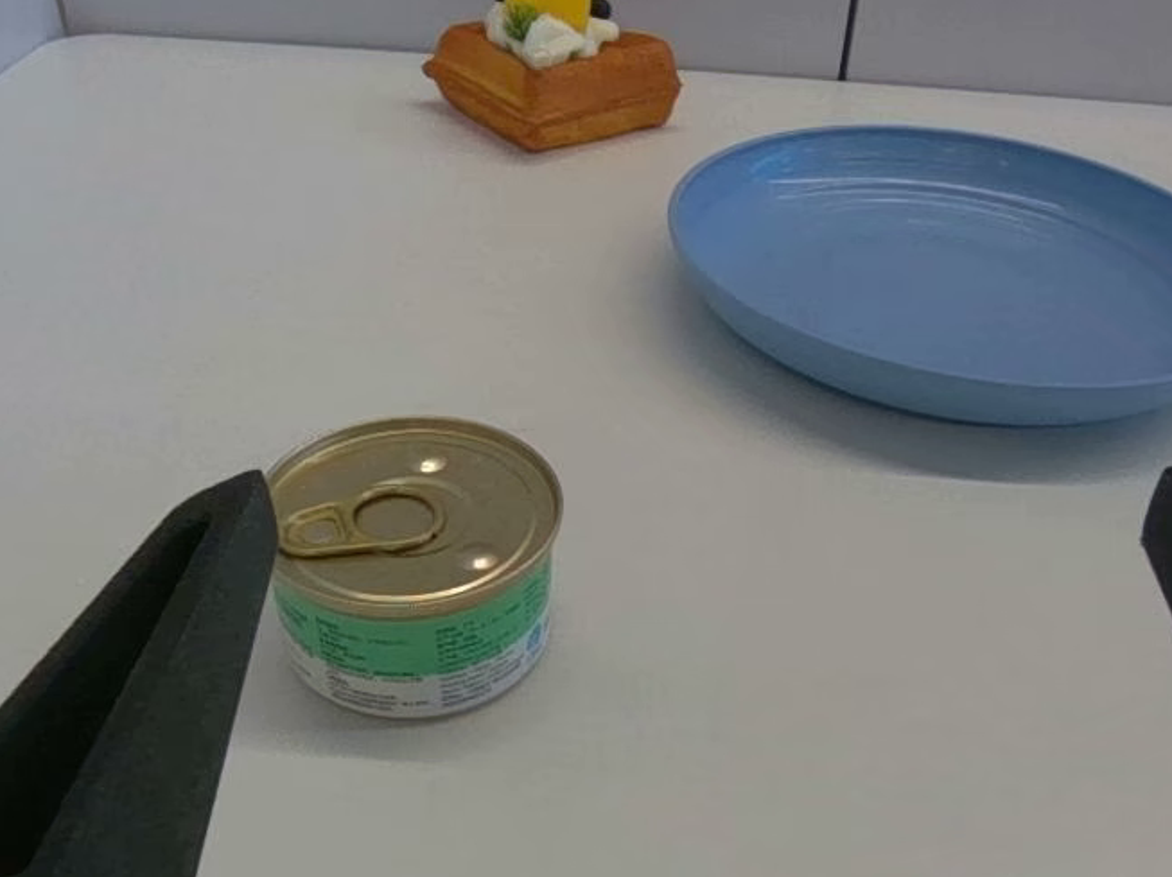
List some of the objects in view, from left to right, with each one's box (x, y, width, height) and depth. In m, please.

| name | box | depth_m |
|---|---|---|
| green tin can | [269, 418, 293, 299] | 0.239 |
| waffle pastry | [424, 20, 256, 132] | 0.503 |

